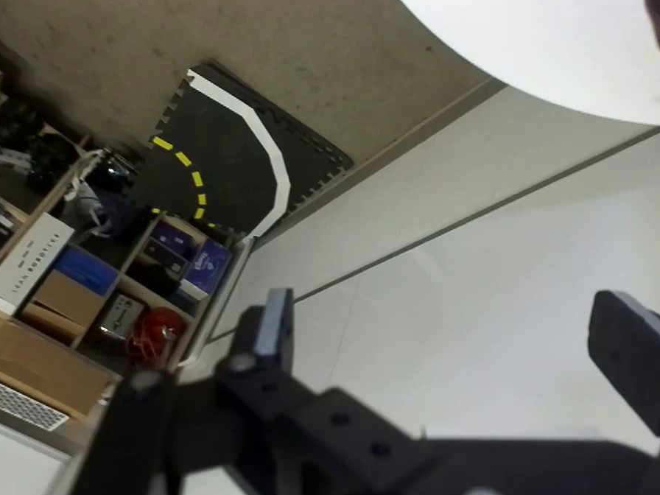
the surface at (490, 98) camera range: 1.6 meters
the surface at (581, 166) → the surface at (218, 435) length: 1.2 meters
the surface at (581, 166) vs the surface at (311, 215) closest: the surface at (581, 166)
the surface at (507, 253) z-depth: 1.1 meters
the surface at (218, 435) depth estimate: 0.1 meters
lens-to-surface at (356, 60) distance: 1.7 meters
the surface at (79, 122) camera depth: 2.3 meters
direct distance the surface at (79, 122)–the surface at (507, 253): 1.9 meters
